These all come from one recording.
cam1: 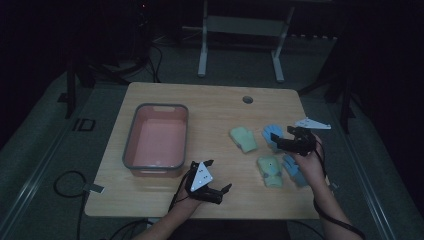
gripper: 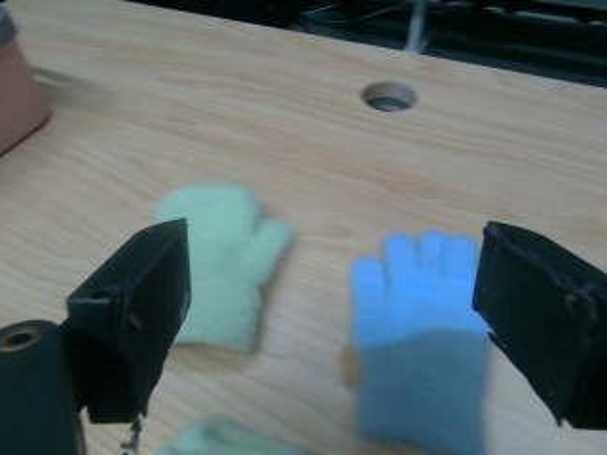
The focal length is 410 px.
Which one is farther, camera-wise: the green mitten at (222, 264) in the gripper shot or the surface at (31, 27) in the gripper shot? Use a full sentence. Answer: Of the green mitten at (222, 264) in the gripper shot and the surface at (31, 27) in the gripper shot, the camera is farther from the surface at (31, 27) in the gripper shot.
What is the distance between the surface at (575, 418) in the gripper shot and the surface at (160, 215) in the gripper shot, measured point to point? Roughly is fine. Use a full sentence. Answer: Measured in 3D, the distance from the surface at (575, 418) in the gripper shot to the surface at (160, 215) in the gripper shot is 9 inches.
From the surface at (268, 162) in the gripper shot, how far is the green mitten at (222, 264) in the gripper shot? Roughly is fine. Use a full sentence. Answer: The direct distance between the surface at (268, 162) in the gripper shot and the green mitten at (222, 264) in the gripper shot works out to 4 inches.
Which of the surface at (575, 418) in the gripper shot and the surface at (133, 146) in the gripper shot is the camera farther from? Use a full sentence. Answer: Comparing the surface at (133, 146) in the gripper shot and the surface at (575, 418) in the gripper shot, the more distant object is the surface at (133, 146) in the gripper shot.
